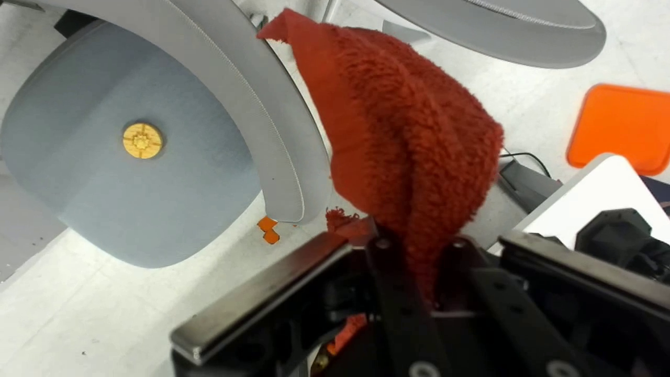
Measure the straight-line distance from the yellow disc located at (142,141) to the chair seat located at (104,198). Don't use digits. sixteen centimetres
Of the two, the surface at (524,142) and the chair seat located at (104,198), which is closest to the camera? the chair seat located at (104,198)
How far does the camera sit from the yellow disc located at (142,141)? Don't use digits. seventy-six centimetres
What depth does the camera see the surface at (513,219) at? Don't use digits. one hundred forty centimetres
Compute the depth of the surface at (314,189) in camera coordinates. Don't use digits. forty-four centimetres
